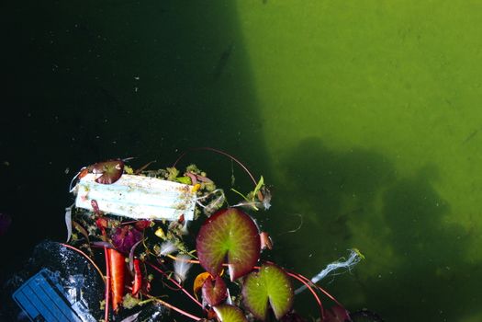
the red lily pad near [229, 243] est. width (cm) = 9
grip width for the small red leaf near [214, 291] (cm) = 4
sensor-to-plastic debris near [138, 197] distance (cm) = 96
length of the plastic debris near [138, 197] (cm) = 18
